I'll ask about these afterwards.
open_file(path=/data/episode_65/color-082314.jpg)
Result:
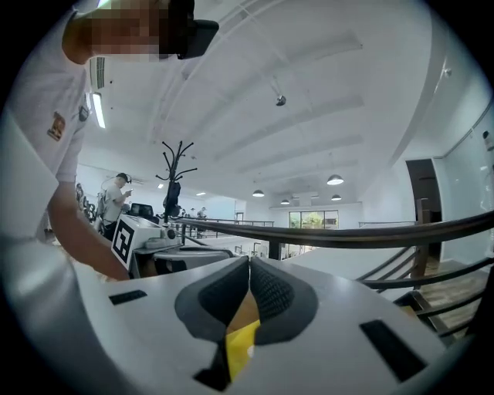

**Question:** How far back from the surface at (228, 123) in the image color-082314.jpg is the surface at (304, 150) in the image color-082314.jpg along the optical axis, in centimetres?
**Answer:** 95 centimetres farther.

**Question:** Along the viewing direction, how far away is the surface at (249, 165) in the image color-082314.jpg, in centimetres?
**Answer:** I'd say 637 centimetres.

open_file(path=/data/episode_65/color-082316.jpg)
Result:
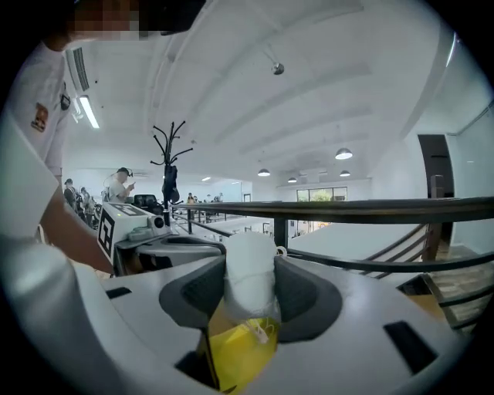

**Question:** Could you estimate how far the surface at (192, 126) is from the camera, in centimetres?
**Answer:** It's about 418 centimetres away.

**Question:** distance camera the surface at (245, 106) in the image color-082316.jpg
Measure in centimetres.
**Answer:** Somewhere near 339 centimetres.

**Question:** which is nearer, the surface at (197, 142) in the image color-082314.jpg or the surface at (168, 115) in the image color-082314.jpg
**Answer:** The surface at (168, 115) in the image color-082314.jpg sits closer.

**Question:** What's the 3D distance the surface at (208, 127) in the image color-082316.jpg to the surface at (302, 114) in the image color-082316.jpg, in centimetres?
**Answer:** About 382 centimetres, straight-line.

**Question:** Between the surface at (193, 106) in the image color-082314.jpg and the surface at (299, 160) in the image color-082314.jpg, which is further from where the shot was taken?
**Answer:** The surface at (299, 160) in the image color-082314.jpg is further away.

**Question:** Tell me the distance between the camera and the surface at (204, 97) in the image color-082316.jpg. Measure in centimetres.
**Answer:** I'd estimate 286 centimetres.

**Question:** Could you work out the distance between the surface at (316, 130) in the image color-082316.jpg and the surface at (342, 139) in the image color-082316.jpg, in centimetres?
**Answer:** About 148 centimetres apart.

